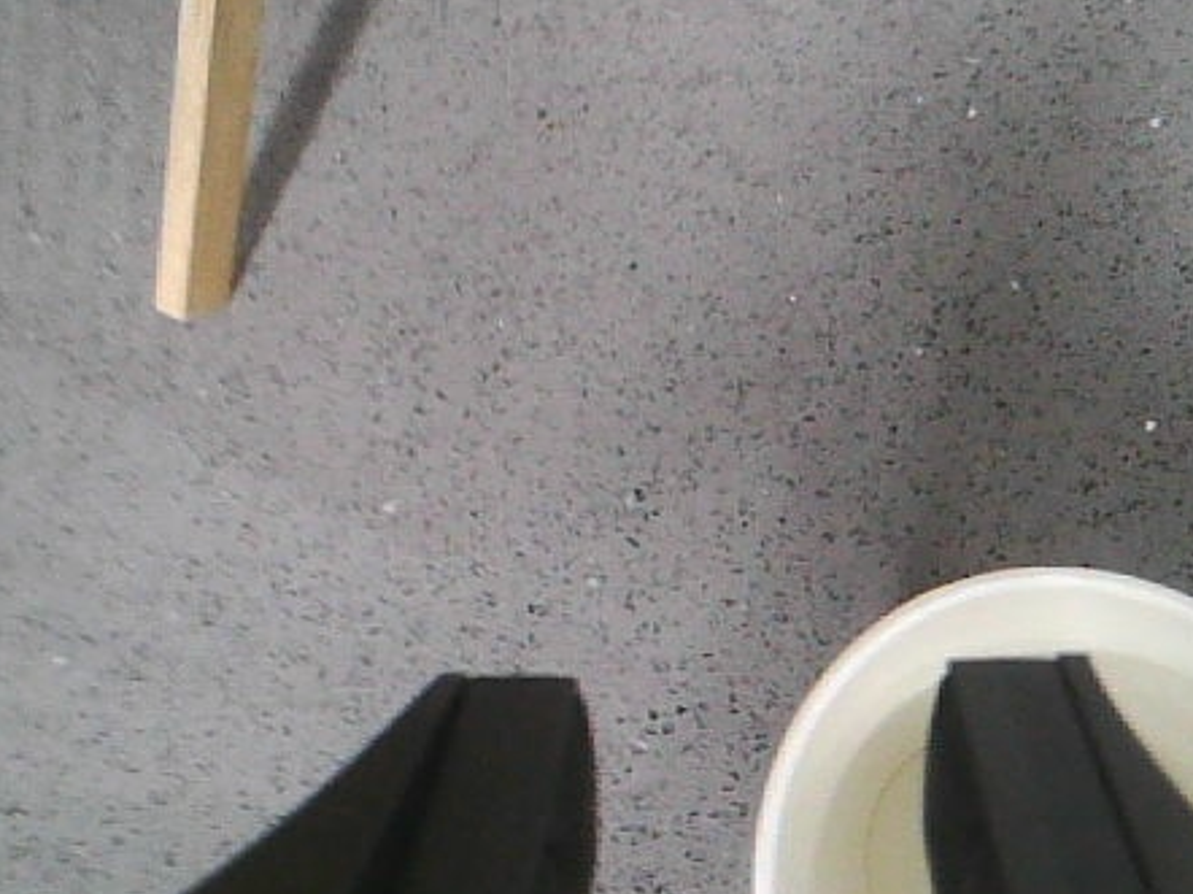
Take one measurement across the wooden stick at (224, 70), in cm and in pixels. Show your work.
Physical size ≈ 2.0 cm
Opposite edges: (175, 67), (256, 73)
Apparent size = √((256 − 175)² + (73 − 67)²) = 81 px
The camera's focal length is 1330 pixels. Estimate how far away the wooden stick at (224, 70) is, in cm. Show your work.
Distance = focal length × physical size / apparent size = 1330 × 2.0 / 81 = 32.8 cm
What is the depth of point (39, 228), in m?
0.38
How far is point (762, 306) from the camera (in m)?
0.36
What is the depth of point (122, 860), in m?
0.32
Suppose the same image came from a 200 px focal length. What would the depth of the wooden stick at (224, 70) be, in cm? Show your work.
Distance = focal length × physical size / apparent size = 200 × 2.0 / 81 = 4.9 cm
